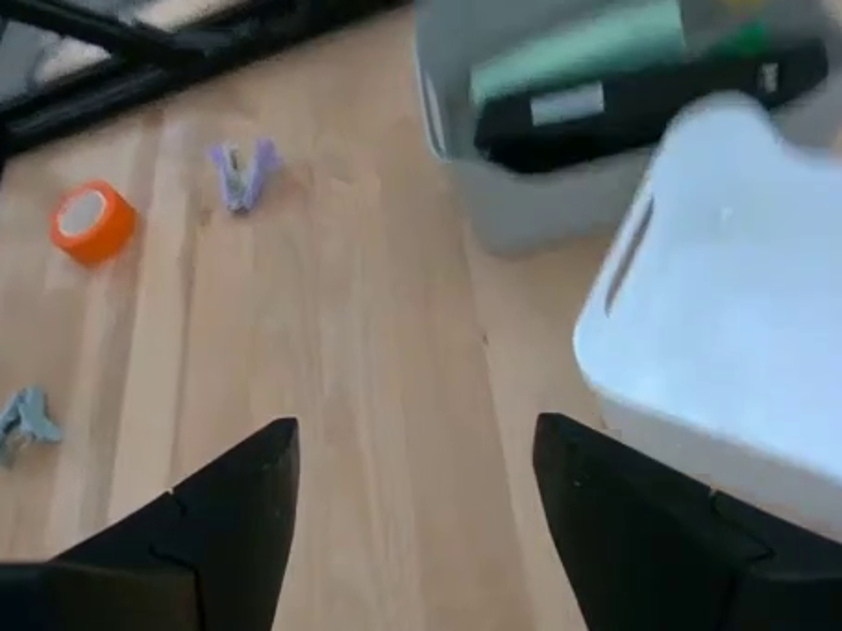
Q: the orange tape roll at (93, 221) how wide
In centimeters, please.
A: About 5.8 cm across.
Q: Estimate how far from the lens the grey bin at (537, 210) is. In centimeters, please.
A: Looks like 30.0 cm.
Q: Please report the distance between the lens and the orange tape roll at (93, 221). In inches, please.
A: Around 17.7 in.
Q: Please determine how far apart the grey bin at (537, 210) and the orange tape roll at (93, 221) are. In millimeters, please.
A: They're about 328 mm apart.
